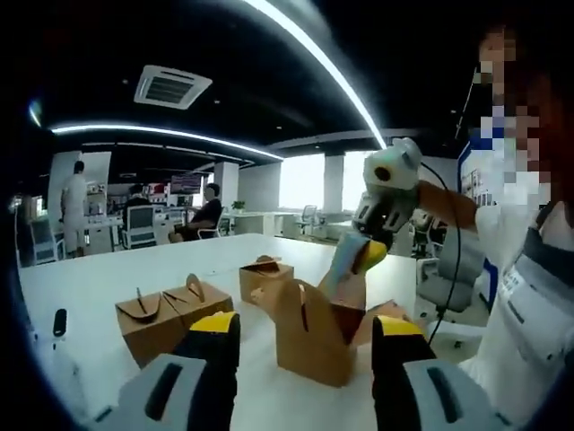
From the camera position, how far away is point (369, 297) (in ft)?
1.51

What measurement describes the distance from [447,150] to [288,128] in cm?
383.8

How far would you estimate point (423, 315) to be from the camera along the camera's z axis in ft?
4.35

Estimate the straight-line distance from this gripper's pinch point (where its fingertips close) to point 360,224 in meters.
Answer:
0.17

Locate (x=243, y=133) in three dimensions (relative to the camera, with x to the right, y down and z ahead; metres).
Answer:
(-1.274, -2.178, 3.726)

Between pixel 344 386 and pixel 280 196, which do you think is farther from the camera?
pixel 280 196

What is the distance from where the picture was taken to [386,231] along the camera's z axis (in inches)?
8.96

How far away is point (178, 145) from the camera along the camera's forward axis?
3755 millimetres

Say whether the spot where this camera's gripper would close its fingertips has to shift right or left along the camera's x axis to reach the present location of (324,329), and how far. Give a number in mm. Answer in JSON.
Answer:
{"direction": "right", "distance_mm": 27}

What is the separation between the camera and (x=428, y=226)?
2899 millimetres

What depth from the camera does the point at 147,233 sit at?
1910 mm

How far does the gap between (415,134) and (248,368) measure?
4.29m

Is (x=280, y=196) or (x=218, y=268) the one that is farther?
(x=280, y=196)

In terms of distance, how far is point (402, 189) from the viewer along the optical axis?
0.23 metres

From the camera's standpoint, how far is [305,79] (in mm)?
1953

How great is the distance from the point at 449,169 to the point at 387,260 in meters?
4.29

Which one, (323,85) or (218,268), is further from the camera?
(323,85)

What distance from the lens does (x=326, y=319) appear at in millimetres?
171

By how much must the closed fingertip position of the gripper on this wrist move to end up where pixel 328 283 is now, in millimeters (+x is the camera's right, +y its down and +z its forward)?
(35, 9, 81)

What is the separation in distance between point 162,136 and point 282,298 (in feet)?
15.34

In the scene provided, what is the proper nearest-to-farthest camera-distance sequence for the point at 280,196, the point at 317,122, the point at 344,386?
the point at 344,386, the point at 317,122, the point at 280,196

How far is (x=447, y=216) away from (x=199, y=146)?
5251 mm

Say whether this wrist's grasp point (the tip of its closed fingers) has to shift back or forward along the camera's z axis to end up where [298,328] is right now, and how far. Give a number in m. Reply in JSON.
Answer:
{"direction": "forward", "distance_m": 0.068}

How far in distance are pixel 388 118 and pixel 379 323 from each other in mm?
3803

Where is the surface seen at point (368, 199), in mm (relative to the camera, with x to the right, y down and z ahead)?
(103, -46, 272)

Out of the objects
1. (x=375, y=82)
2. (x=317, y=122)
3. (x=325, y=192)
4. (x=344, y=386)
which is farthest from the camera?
(x=325, y=192)

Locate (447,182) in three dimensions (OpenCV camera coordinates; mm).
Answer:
(3413, -1107, 3327)
